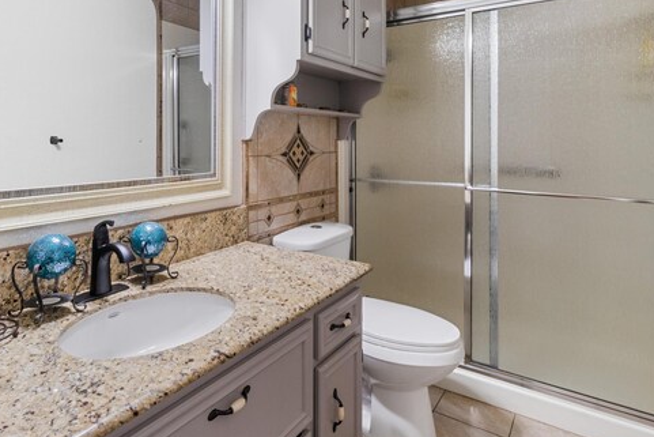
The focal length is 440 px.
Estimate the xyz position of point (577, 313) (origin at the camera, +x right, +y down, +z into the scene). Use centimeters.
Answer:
(109, 41, 205)

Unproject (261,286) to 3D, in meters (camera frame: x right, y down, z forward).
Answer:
(-0.18, 0.18, 1.17)

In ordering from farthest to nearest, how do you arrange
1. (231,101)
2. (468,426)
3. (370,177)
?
(370,177) > (468,426) > (231,101)

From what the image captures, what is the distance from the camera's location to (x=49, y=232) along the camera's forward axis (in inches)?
41.8

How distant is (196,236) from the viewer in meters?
1.47

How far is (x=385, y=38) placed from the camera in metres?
2.17

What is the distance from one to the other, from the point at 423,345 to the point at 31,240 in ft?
4.33

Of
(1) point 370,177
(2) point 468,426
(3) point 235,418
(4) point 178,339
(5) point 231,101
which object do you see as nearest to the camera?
(3) point 235,418

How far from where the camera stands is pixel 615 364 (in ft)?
6.54

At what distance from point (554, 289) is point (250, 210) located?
141 centimetres

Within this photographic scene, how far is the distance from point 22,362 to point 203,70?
1.08 meters

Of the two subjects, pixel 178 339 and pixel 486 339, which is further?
pixel 486 339

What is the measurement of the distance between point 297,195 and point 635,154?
140cm

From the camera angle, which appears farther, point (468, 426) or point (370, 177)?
point (370, 177)

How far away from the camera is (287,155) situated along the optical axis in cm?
193

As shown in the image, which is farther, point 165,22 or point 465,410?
point 465,410

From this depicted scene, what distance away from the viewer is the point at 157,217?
1350 millimetres

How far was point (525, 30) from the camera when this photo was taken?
200 cm

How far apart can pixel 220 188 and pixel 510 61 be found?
4.74ft

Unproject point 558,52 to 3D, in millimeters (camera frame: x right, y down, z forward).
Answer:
(995, -724, 1955)

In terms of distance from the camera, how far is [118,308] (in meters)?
1.06

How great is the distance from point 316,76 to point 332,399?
1.47 m

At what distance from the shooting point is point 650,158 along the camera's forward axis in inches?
72.4
